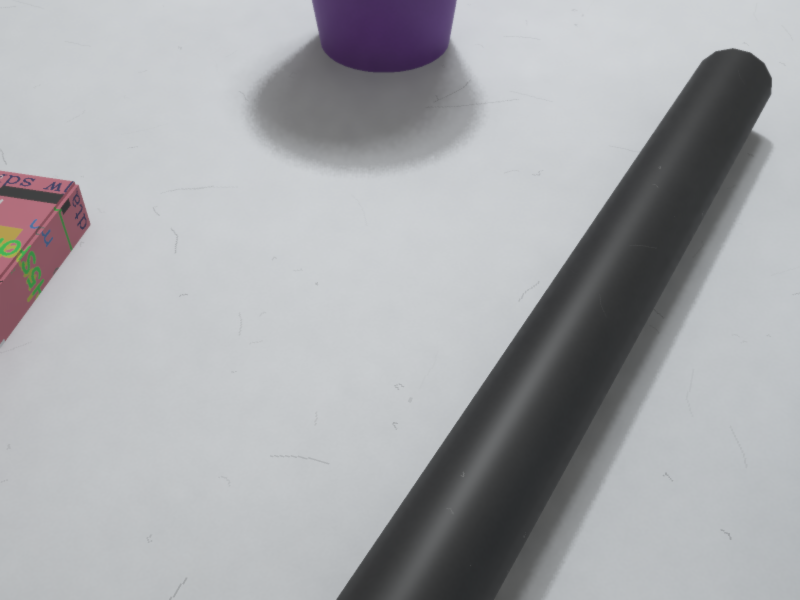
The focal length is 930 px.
| estimated depth of point (x=102, y=173) | 292 mm |
| point (x=701, y=409) depth | 224 mm |
| camera-to-point (x=690, y=227) distance | 245 mm |
| point (x=49, y=590) range from camera | 190 mm |
| distance camera to point (x=21, y=276) | 243 mm |
| measured distance point (x=690, y=227) to point (x=337, y=251) | 96 mm |
| camera-nearest of point (x=12, y=139) and point (x=337, y=251) | Point (x=337, y=251) |
| spatial distance point (x=12, y=139) to point (x=102, y=173) | 39 mm |
